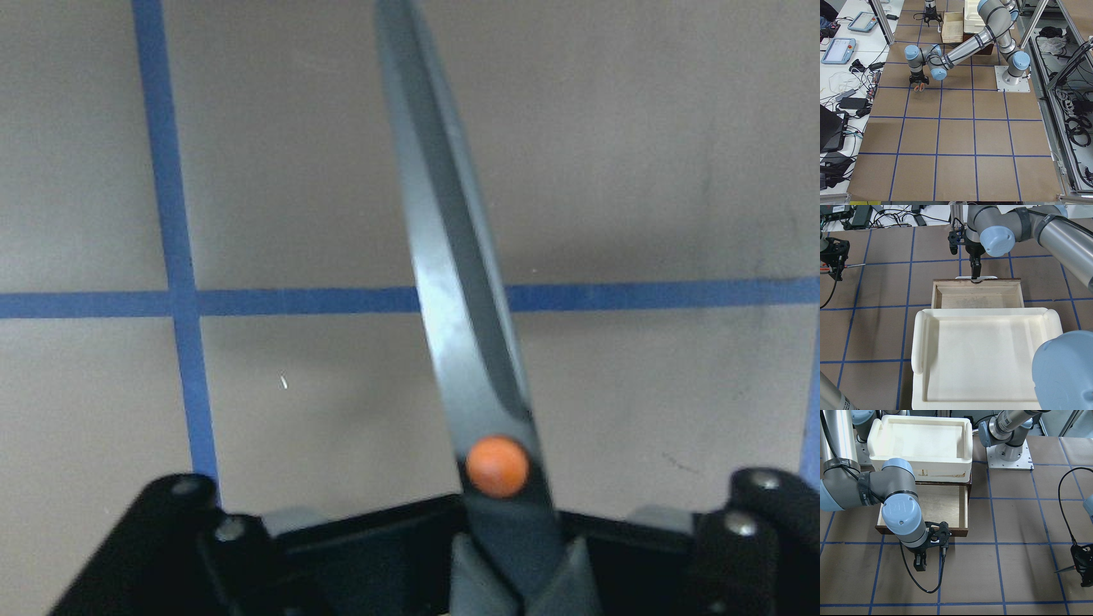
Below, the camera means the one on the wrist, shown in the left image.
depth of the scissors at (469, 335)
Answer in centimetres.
11.8
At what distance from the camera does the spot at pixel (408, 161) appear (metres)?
0.121
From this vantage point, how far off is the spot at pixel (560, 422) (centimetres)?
22.0
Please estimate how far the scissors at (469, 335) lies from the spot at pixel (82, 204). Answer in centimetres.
16.2
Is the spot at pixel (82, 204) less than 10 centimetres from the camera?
nope
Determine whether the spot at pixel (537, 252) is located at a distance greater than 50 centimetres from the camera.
nope
